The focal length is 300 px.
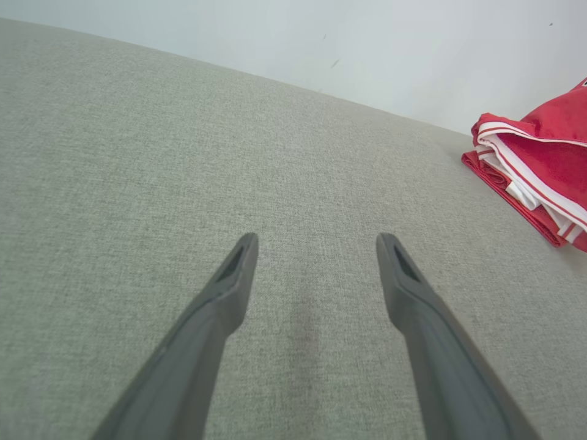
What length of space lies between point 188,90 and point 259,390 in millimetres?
240

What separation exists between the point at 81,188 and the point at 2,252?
0.045m

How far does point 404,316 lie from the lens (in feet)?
0.246

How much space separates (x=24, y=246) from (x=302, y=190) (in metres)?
0.146

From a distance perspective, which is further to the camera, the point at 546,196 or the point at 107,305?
the point at 546,196

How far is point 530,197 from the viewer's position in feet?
0.898

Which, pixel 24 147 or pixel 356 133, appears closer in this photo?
pixel 24 147

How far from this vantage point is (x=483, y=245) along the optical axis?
22.2 centimetres

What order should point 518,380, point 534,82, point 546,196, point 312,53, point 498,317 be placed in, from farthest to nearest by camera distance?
point 534,82 → point 312,53 → point 546,196 → point 498,317 → point 518,380

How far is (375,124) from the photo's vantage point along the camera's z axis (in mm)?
332

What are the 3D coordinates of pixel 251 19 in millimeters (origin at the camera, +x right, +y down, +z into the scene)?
(-69, -321, 467)

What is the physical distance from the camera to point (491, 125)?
0.290 m

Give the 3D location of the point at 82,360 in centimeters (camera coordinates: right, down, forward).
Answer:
(-7.9, 5.2, 11.4)

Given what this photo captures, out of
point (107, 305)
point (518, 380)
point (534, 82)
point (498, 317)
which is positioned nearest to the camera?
point (107, 305)

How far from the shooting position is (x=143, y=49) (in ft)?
1.028

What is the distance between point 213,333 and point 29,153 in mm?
169

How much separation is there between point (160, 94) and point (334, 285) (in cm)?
20.6

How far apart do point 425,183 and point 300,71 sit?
1.234 ft

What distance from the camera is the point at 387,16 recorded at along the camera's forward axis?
0.481 meters

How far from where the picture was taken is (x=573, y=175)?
26.4 cm

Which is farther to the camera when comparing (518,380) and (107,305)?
(518,380)

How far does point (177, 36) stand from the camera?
47.4 centimetres

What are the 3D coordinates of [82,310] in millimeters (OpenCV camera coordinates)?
(-85, 36, 124)
